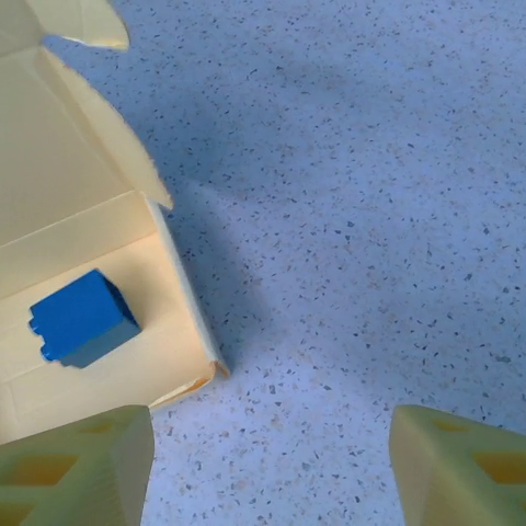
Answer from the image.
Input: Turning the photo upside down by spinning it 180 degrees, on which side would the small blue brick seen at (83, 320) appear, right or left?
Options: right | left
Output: right
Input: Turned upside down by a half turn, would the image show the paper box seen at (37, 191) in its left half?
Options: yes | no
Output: no
